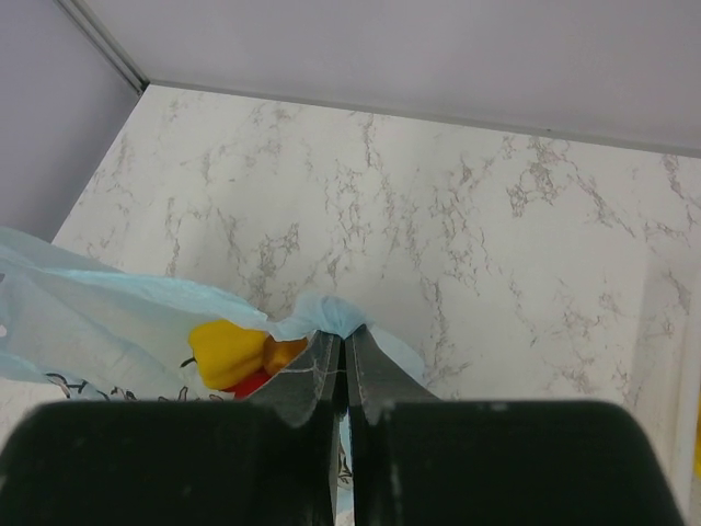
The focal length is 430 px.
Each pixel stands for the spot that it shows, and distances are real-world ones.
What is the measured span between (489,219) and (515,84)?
18.4 cm

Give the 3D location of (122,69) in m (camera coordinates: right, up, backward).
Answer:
(-0.449, 0.386, -0.841)

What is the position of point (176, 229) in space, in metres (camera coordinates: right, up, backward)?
(-0.280, 0.056, -0.696)

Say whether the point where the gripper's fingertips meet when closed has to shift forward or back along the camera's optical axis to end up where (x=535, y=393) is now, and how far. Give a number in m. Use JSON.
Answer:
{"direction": "forward", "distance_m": 0.341}

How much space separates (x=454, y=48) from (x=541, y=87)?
4.99 inches

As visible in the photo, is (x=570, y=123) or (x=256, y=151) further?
(x=256, y=151)

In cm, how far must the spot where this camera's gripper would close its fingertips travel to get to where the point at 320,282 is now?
45.6

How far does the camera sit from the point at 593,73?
518 mm

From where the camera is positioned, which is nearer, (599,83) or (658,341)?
(658,341)

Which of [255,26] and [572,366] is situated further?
[255,26]

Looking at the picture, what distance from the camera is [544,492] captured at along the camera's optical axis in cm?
2.9

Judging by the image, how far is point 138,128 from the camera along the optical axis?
31.92 inches

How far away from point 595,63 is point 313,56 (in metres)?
0.39

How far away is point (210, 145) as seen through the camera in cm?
75.1

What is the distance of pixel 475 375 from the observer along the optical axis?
20.14 inches

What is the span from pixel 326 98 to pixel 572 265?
1.541 ft

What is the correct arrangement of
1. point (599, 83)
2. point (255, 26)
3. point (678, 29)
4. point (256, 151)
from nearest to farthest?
point (678, 29), point (599, 83), point (255, 26), point (256, 151)

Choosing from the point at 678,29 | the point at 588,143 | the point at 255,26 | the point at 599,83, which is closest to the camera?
the point at 678,29

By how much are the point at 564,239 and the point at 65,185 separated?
865 mm

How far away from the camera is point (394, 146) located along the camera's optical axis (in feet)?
2.18

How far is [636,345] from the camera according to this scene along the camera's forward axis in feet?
1.59

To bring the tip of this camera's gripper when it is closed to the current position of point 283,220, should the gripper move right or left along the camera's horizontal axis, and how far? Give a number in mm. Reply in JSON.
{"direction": "left", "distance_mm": 98}

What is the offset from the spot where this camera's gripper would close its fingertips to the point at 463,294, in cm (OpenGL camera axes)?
(15.1, -1.8, -40.4)

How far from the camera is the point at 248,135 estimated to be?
742 mm

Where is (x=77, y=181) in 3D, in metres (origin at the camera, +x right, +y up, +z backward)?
(-0.529, 0.161, -0.827)

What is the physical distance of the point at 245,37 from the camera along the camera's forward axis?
667mm

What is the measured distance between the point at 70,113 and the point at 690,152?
3.273ft
